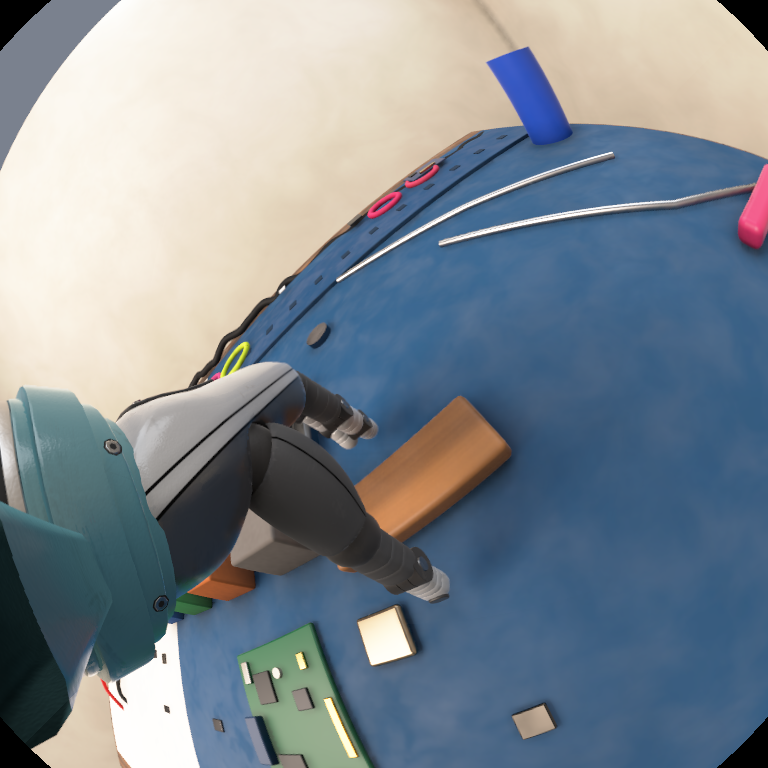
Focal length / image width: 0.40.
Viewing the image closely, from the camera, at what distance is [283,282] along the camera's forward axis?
0.670m

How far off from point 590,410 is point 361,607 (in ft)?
0.602

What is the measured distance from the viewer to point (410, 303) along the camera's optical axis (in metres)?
0.306

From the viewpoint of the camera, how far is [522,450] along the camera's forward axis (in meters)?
0.159

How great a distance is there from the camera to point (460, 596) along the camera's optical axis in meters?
0.133

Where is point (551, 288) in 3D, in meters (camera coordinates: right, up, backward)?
(0.128, 0.073, -0.202)

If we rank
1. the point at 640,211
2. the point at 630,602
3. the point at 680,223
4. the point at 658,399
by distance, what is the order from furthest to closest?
the point at 640,211 > the point at 680,223 > the point at 658,399 > the point at 630,602

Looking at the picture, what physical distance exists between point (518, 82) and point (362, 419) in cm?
50.2

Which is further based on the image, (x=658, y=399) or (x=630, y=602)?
(x=658, y=399)

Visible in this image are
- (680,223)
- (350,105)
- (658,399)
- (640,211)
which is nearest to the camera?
(658,399)

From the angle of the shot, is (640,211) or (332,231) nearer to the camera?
(640,211)

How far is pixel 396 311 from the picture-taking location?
0.314 m

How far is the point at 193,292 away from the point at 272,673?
1.448 m

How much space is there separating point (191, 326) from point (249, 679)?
148.0 cm

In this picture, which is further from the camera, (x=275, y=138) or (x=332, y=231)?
(x=332, y=231)

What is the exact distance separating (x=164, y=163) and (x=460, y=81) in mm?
1362

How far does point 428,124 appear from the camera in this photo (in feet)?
3.357

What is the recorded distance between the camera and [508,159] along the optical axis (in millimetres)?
367

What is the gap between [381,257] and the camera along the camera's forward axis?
418 millimetres

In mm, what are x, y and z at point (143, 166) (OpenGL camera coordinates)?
(-1001, 905, -759)

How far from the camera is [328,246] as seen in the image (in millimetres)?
640

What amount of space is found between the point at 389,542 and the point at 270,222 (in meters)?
1.358

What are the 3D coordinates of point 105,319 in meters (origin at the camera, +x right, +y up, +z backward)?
(-1.389, 0.322, -1.057)
